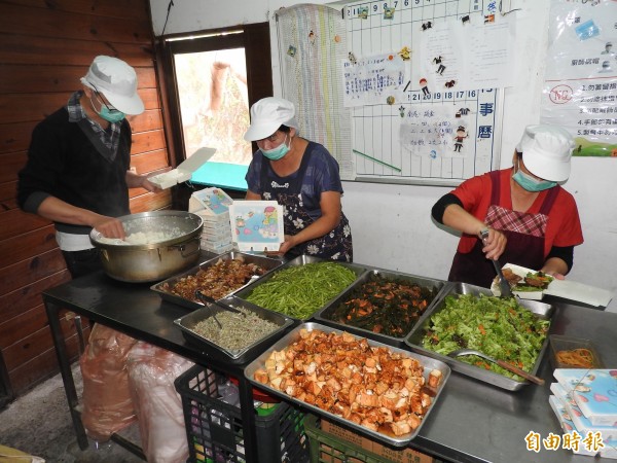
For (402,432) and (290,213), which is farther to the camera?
(290,213)

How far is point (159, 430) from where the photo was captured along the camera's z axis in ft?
8.11

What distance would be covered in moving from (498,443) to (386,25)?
9.62ft

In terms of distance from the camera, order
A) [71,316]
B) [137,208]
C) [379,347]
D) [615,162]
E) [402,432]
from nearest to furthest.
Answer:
[402,432] < [379,347] < [615,162] < [71,316] < [137,208]

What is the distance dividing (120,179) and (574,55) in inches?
125

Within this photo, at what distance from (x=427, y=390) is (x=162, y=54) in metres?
4.31

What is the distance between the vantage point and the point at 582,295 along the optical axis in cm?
204

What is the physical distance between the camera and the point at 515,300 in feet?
6.61

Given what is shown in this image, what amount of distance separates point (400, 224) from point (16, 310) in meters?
3.23

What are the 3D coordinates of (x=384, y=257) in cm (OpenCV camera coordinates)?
(68, 24, 383)

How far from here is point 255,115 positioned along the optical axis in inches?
112

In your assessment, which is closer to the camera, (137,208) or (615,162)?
(615,162)

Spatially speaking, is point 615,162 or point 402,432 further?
point 615,162

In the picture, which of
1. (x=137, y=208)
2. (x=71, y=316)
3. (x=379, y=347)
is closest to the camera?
(x=379, y=347)

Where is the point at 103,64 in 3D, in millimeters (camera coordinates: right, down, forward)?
(-1266, -1032, 2617)

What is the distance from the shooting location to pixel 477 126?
3.08 meters

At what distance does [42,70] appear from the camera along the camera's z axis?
11.2 ft

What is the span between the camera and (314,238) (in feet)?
9.50

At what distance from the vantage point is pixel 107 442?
9.84 feet

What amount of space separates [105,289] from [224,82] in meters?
2.59

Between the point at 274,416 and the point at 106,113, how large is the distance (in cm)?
213

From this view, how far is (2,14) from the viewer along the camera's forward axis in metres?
3.11

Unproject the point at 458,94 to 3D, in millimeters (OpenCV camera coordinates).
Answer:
(1090, -1001, 3090)
